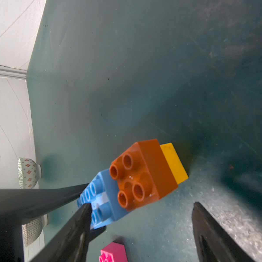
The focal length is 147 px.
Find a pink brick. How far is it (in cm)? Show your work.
Location: (113, 251)
Edges: (100, 252), (125, 252)
Size in the image = 125 - 100 = 25 px
Real size ≈ 3.3 cm
Depth = focal length * real size / size in the image = 147 * 3.3 / 25 = 19.4 cm
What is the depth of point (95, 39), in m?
0.230
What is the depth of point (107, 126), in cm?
21.1
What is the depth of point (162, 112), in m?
0.143
